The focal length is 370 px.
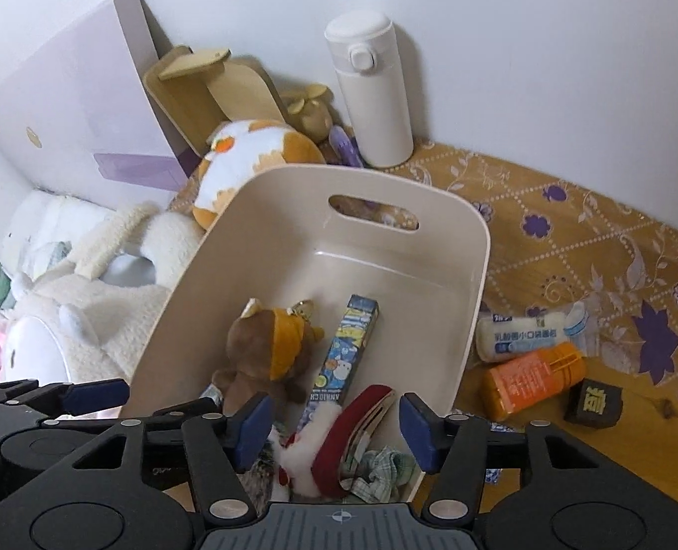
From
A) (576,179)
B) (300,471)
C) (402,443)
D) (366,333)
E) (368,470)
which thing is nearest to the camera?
(300,471)

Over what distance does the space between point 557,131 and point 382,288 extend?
0.253m

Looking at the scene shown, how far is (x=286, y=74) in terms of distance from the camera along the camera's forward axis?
43.6cm

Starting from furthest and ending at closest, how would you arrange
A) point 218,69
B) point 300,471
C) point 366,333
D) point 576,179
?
point 218,69 > point 576,179 > point 366,333 > point 300,471

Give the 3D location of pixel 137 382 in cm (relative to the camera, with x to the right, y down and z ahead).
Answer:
(-14.9, 7.6, 23.7)

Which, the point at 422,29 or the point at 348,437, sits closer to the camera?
the point at 348,437

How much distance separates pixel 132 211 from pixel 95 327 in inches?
5.66

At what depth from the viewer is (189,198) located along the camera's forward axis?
1.606 ft

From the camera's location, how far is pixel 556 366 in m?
0.232

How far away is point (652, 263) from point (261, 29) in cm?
52.0

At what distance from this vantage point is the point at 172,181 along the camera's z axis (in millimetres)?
604

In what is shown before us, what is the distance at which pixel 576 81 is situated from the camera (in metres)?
0.259

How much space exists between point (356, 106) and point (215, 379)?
0.293 metres

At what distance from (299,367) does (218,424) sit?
209mm

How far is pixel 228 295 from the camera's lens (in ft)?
1.012

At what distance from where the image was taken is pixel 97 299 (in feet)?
0.902

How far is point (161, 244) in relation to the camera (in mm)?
338

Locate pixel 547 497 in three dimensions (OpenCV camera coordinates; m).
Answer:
(0.038, 0.040, 0.051)

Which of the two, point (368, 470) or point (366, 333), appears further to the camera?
point (366, 333)

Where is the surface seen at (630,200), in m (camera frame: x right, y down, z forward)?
(0.332, -0.095, 0.323)

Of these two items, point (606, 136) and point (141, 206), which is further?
point (141, 206)

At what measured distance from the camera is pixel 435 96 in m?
0.372

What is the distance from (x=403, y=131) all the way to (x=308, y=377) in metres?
0.277
